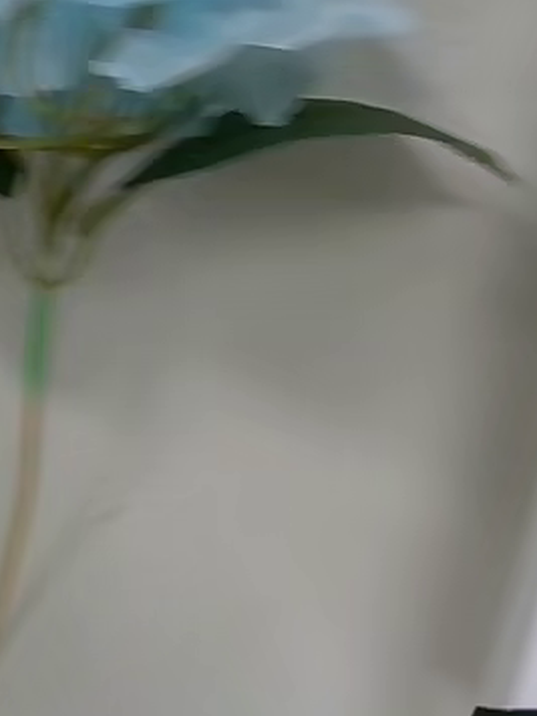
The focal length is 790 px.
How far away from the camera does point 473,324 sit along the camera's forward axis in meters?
0.22

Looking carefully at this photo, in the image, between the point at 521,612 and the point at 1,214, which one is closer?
the point at 521,612

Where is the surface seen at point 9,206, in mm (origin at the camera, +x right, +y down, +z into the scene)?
(-87, -51, 258)

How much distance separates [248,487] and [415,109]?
118mm

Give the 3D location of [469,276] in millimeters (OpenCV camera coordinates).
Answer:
(54, -22, 220)

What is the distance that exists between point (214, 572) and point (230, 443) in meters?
0.04

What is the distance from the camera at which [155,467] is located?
0.810 ft

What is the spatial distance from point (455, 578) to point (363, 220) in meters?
0.10

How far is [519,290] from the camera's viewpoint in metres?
0.22

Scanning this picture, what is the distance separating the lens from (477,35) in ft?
0.71

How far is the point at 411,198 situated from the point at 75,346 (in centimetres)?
11.3

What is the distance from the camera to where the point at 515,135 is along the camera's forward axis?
0.22 meters

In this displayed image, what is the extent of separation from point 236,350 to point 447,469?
6.8cm

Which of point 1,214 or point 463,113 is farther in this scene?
point 1,214

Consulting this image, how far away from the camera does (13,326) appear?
259 millimetres

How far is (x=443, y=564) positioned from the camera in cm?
22.5

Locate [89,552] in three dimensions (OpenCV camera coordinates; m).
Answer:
(-0.058, 0.063, 0.254)

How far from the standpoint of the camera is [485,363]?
220mm

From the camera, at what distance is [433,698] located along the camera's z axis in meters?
0.23
